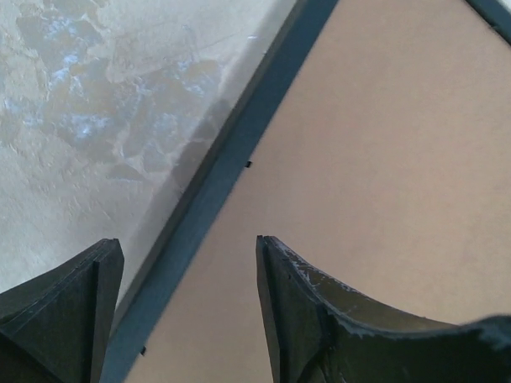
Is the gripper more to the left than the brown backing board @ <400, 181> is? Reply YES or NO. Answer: YES.
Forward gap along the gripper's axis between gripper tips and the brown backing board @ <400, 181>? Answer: About 0.087m.
